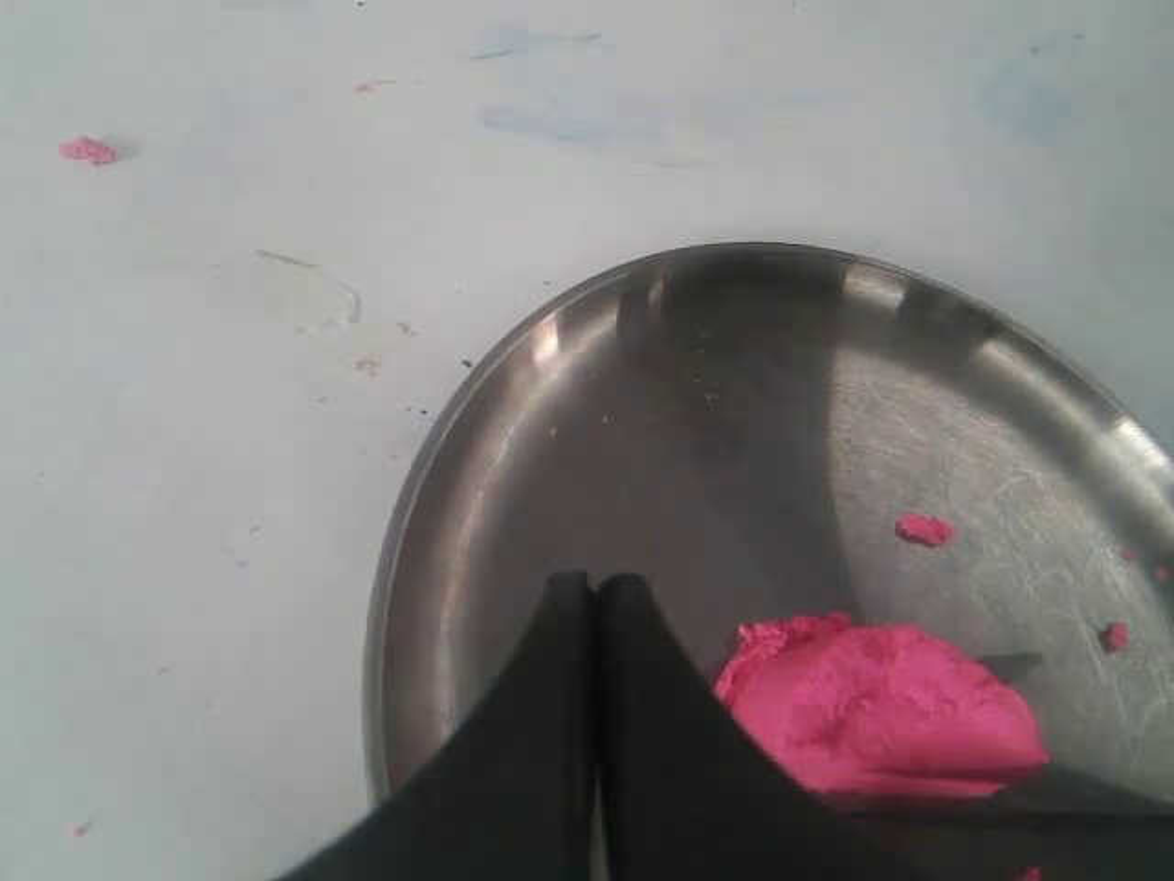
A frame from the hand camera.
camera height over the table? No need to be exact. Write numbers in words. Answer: twenty-one centimetres
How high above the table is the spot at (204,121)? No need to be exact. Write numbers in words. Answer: zero centimetres
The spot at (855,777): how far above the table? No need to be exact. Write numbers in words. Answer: two centimetres
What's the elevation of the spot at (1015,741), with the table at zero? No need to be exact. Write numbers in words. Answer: three centimetres
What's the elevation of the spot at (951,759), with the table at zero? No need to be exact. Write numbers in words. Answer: three centimetres
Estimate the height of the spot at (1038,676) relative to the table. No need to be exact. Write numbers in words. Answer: zero centimetres
